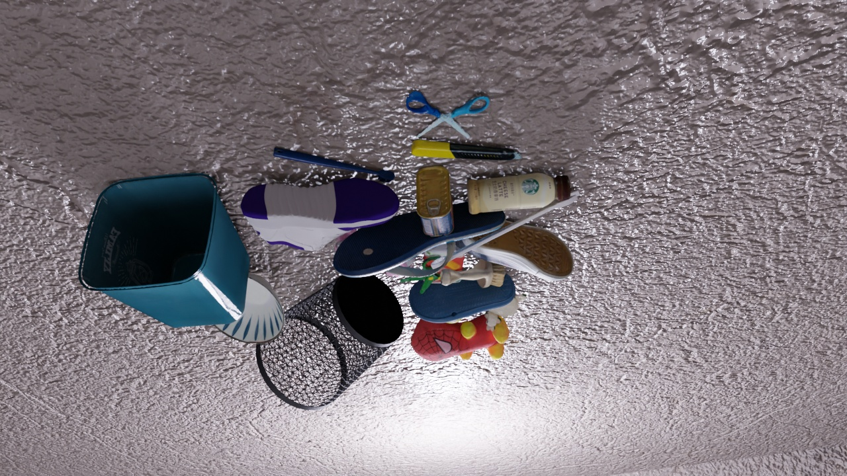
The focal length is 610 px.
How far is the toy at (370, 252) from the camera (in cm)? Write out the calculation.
Edge pixels: (334, 260), (406, 260)
Physical span parallel to the image plane ≈ 13.1 cm
Span in the image = 406 - 334 = 72 px
Distance from the camera = focal length * physical span / span in the image = 610 * 13.1 / 72 = 111.0 cm
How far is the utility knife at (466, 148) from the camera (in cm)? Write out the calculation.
Edge pixels: (411, 147), (520, 155)
Physical span parallel to the image plane ≈ 16.6 cm
Span in the image = sqrt((520 - 411)^2 + (155 - 147)^2) = 109 px
Distance from the camera = focal length * physical span / span in the image = 610 * 16.6 / 109 = 92.9 cm
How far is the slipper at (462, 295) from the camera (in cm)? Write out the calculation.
Edge pixels: (409, 304), (516, 295)
Physical span parallel to the image plane ≈ 21.3 cm
Span in the image = sqrt((516 - 409)^2 + (304 - 295)^2) = 107 px
Distance from the camera = focal length * physical span / span in the image = 610 * 21.3 / 107 = 121.4 cm
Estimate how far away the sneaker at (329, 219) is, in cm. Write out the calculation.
Edge pixels: (244, 217), (398, 207)
Physical span parallel to the image plane ≈ 24.5 cm
Span in the image = sqrt((398 - 244)^2 + (217 - 207)^2) = 154 px
Distance from the camera = focal length * physical span / span in the image = 610 * 24.5 / 154 = 97.0 cm
